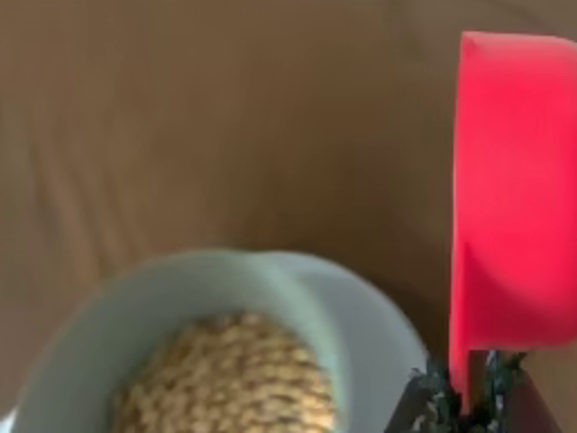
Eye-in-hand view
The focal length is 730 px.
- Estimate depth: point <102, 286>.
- 0.407m.
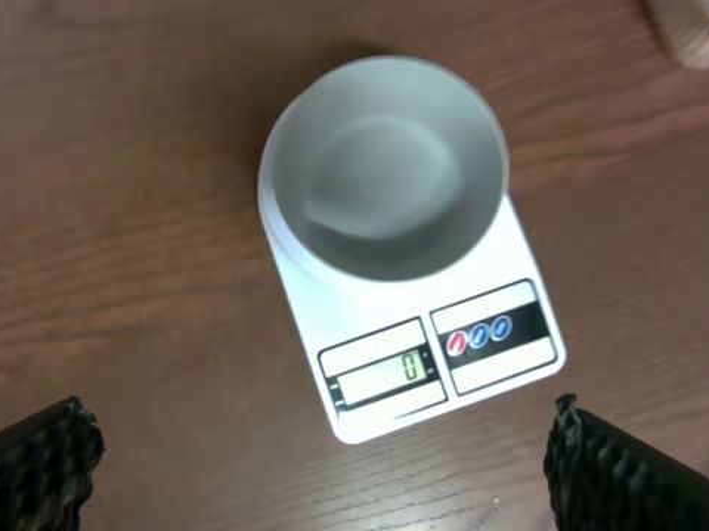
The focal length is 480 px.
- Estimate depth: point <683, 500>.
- 0.067m.
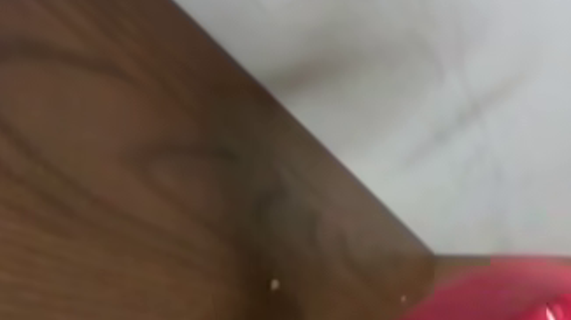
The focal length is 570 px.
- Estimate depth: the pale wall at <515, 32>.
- 0.342m.
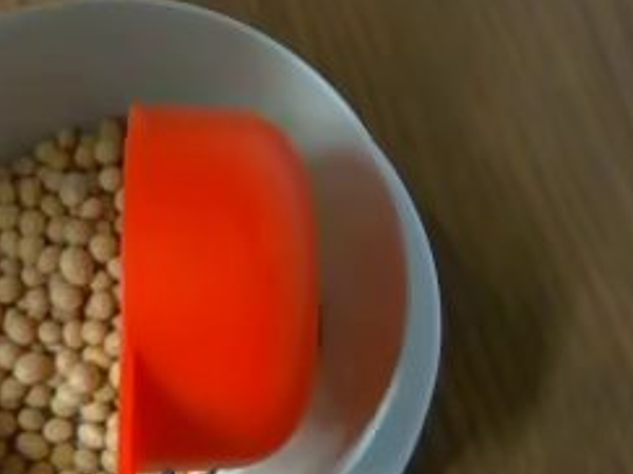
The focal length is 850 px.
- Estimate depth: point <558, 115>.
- 0.283m.
